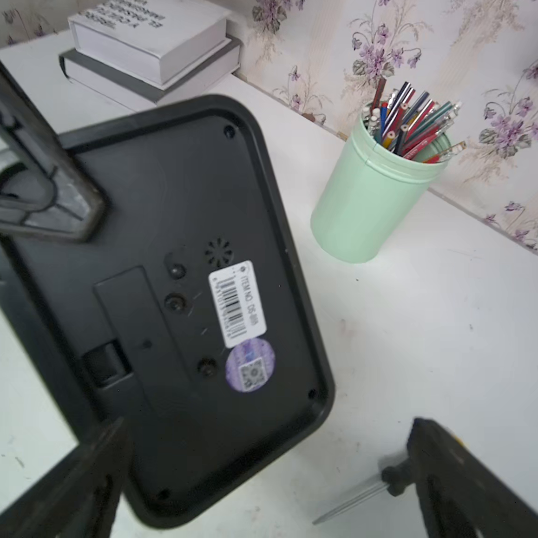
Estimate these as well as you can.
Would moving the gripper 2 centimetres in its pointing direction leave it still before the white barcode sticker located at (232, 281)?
yes
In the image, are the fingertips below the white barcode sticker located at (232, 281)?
yes
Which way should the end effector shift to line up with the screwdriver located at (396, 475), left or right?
right
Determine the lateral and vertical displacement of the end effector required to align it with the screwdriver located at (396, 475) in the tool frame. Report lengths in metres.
right 0.116 metres, down 0.198 metres
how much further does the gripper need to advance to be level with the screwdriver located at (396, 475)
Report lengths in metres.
0.107 metres
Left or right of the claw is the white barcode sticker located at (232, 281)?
left
